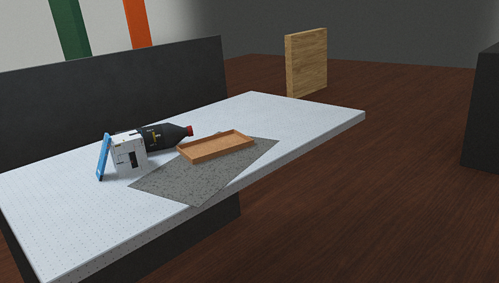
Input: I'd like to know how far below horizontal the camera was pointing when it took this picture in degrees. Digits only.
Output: 23
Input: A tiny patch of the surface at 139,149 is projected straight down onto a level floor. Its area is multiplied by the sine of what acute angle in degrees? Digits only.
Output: 0
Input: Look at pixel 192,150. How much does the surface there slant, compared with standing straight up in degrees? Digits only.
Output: 90
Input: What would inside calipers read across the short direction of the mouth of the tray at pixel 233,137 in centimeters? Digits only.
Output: 10
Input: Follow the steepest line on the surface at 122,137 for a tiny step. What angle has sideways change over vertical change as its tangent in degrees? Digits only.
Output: 90
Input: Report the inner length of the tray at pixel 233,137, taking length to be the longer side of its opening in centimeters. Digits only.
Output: 17
